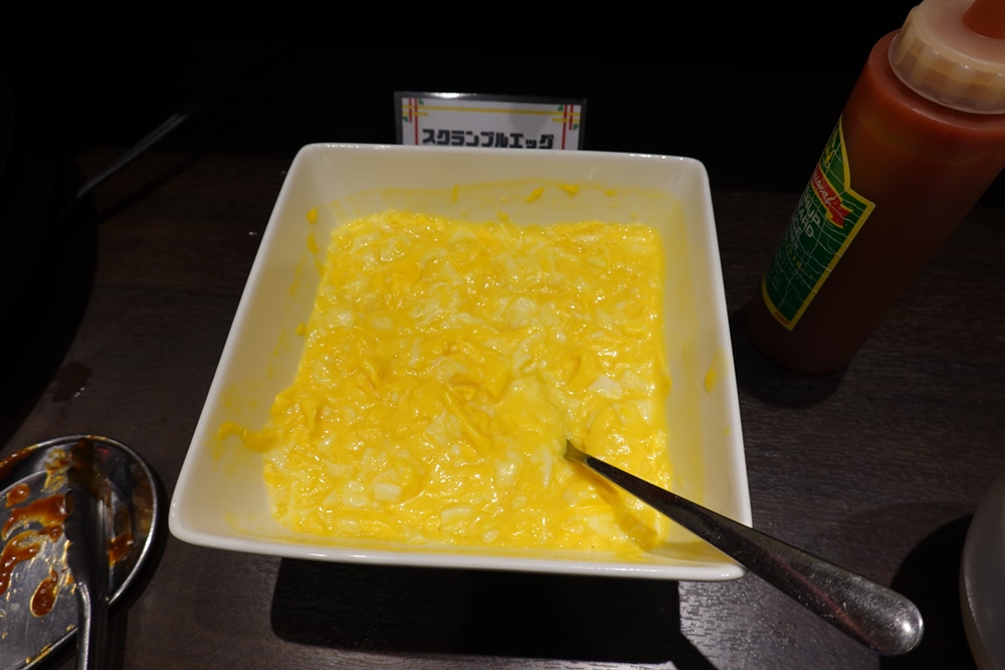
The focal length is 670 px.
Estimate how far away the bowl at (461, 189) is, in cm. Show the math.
Opposite edges: (175, 484), (748, 481)
Physical size ≈ 29.4 cm
Size in the image = √((748 − 175)² + (484 − 481)²) = 573 px
Distance from the camera = focal length × physical size / size in the image = 670 × 29.4 / 573 = 34.4 cm
